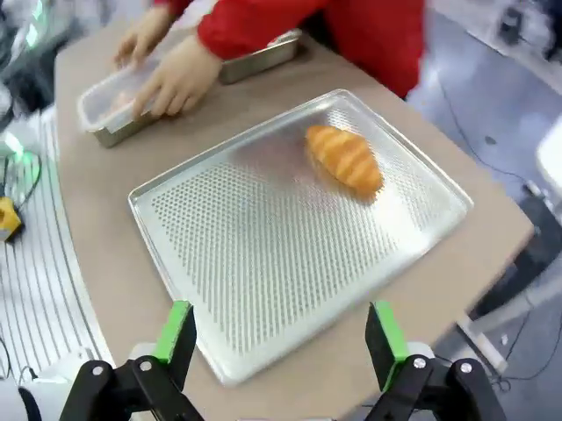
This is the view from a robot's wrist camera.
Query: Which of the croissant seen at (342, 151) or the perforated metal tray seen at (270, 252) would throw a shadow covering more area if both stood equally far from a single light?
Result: The perforated metal tray.
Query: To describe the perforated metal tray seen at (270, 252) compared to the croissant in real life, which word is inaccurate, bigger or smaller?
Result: Smaller.
